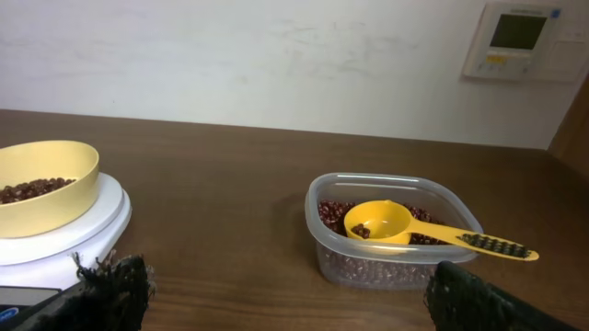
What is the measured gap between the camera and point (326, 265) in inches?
11.43

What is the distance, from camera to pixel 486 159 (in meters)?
0.58

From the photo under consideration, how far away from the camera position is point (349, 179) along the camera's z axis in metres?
0.34

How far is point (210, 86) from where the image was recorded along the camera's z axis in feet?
1.93

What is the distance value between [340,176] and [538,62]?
501 millimetres

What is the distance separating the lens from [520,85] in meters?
0.57

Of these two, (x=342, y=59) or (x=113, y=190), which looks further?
(x=342, y=59)

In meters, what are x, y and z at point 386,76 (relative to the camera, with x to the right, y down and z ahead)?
(0.183, -0.170, 0.573)

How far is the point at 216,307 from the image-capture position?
0.877 ft

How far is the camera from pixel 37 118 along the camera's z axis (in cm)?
58.9

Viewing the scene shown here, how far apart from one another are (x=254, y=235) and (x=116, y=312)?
274 millimetres

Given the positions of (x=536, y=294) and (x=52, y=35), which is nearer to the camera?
(x=536, y=294)

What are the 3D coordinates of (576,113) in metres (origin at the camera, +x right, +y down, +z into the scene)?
(0.563, -0.102, 0.585)

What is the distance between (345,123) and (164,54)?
0.38 meters

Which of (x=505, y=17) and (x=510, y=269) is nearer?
(x=510, y=269)

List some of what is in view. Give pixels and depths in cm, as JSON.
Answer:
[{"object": "bean container", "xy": [386, 267], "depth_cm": 26.4}, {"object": "control panel", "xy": [520, 39], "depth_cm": 52.7}, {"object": "scoop", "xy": [386, 221], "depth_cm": 31.2}]

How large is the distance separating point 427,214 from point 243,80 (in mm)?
413

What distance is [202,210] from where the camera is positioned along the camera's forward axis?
1.256 feet
